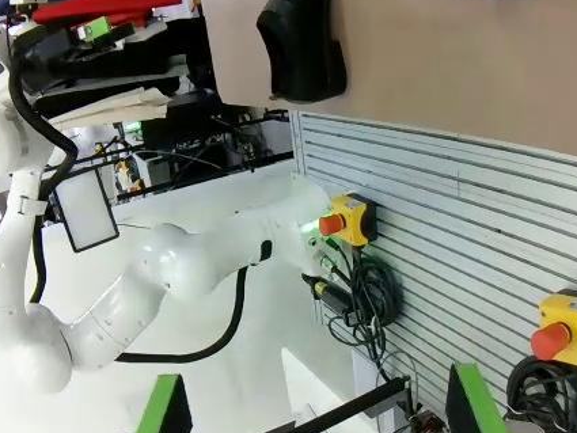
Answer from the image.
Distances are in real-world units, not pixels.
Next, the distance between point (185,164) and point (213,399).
About 2.31 m
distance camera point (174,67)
About 1.97 m
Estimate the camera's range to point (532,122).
About 0.41 m
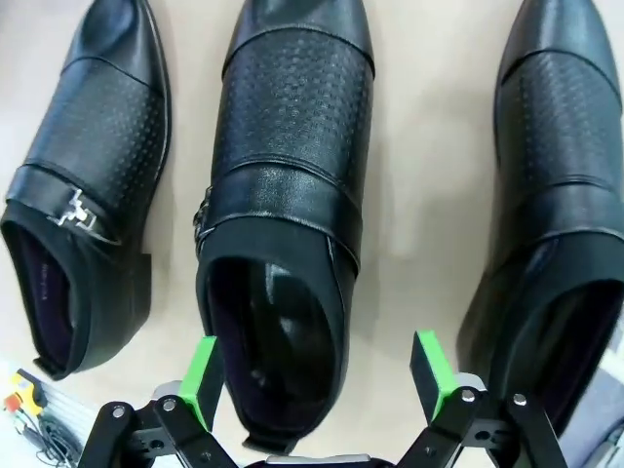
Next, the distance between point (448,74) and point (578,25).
About 0.09 m
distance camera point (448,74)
About 0.18 m
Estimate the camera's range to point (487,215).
About 0.20 m
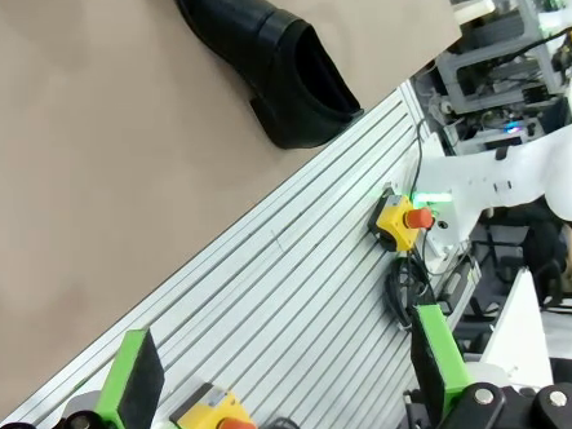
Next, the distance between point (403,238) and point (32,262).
About 0.64 m
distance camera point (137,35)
About 0.41 m
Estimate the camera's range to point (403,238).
About 0.83 m
